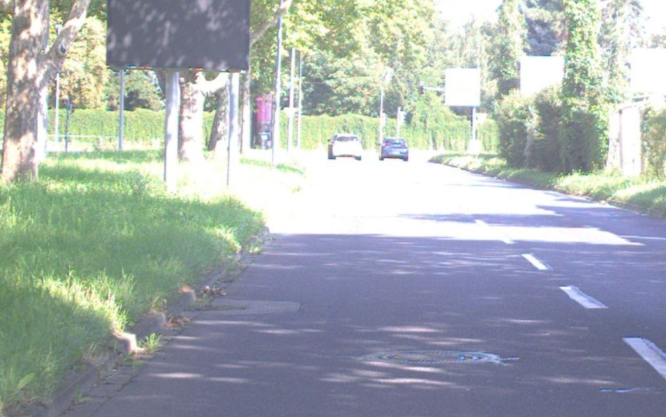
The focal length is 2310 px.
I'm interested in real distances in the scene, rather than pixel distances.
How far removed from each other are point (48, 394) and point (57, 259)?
19.7 ft

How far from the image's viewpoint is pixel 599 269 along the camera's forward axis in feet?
81.7

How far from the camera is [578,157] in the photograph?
241 ft

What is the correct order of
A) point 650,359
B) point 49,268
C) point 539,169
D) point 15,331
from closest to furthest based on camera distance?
point 15,331 < point 650,359 < point 49,268 < point 539,169

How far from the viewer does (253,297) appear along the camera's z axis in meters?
20.3

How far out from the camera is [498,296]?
20566 millimetres

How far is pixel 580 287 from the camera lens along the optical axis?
21.9m

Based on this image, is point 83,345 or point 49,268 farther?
point 49,268

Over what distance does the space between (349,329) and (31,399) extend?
6097mm

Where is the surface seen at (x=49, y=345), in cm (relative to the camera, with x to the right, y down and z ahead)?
(-156, 75, 1280)

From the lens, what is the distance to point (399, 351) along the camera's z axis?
619 inches

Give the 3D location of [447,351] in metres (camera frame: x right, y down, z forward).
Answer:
(0.77, 0.96, 15.62)

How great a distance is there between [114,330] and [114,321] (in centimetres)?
29

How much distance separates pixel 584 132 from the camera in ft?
220

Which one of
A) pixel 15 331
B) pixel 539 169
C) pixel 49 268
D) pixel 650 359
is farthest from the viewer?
pixel 539 169

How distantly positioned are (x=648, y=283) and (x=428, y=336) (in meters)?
6.42

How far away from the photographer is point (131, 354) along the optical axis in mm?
14541

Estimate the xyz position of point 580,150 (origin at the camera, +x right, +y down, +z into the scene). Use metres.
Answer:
(7.22, -1.68, 67.00)

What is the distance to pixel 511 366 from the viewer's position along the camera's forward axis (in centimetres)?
1462

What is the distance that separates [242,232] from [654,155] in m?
33.0

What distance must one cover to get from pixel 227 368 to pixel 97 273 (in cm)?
265

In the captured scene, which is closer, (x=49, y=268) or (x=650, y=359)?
(x=650, y=359)

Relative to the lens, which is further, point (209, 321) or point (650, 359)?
point (209, 321)
